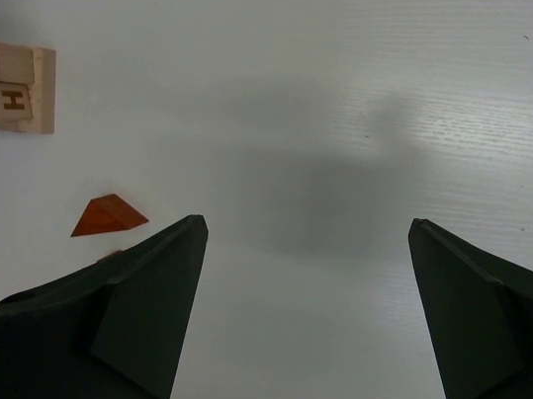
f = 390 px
As seen from the camera, a string stretched from the tower to the gripper would run in which direction, right or left?
[1] left [2] right
[2] right
Would the wedge appear on the left or right if this photo were shown unmirrored?
[1] left [2] right
[1] left
If motion from the tower's position to the wedge's position continued one more equal step, would it end up to the left or right of the wedge?
[1] right [2] left
[1] right
